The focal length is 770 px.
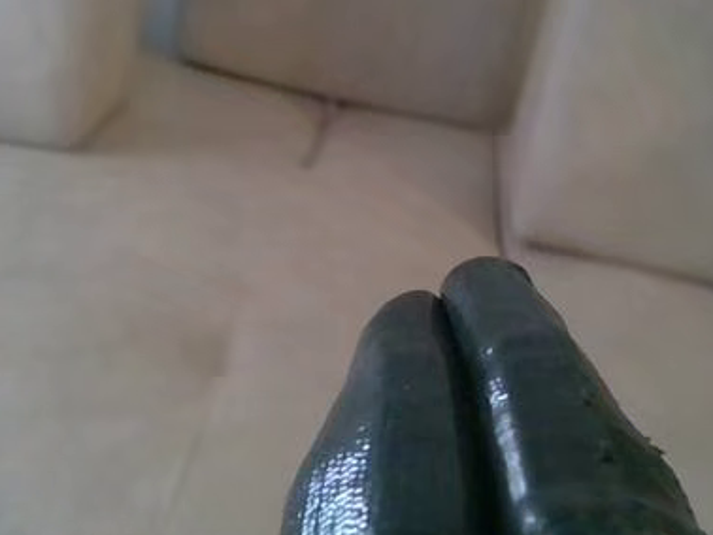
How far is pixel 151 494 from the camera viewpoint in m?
0.574

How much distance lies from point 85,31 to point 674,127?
70.4cm

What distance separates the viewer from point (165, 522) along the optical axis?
557 mm

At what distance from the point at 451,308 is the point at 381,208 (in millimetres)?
876

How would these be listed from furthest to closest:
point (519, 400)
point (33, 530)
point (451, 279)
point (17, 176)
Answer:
point (17, 176) → point (33, 530) → point (451, 279) → point (519, 400)

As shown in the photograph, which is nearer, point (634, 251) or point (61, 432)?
point (61, 432)

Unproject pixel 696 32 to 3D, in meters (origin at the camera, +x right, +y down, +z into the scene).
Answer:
(0.397, -0.274, 0.867)

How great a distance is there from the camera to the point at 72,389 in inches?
25.13

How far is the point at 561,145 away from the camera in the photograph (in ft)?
2.963

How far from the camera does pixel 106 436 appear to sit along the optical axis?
606 mm

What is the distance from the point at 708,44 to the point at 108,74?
28.64 inches

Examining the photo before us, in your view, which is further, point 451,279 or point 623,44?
point 623,44

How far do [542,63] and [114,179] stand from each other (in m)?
0.544

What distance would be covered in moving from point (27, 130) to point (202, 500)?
0.555m

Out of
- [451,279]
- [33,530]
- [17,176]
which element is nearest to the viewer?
[451,279]

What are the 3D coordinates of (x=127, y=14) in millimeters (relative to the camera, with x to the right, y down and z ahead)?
(-289, -320, 955)

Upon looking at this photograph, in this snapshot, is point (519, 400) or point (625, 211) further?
point (625, 211)

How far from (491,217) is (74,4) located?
1.884ft

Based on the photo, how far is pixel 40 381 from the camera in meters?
0.639

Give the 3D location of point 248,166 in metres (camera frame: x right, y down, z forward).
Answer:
(-0.139, -0.130, 0.983)

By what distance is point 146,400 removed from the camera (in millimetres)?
647

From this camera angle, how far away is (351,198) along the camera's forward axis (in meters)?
0.968

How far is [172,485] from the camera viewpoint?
0.584m
